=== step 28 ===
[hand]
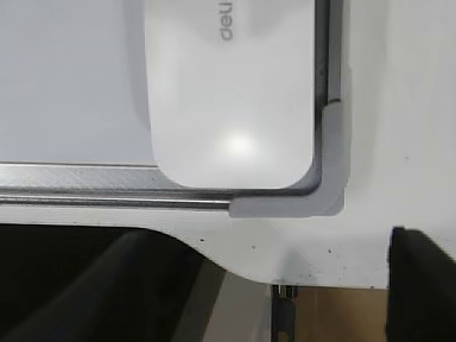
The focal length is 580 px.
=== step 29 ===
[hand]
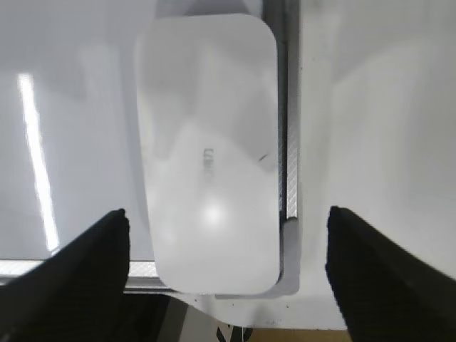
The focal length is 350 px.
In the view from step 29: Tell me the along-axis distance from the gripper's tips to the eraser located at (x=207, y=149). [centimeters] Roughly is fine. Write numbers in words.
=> four centimetres
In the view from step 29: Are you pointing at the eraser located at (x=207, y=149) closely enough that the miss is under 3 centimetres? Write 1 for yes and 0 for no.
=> 1
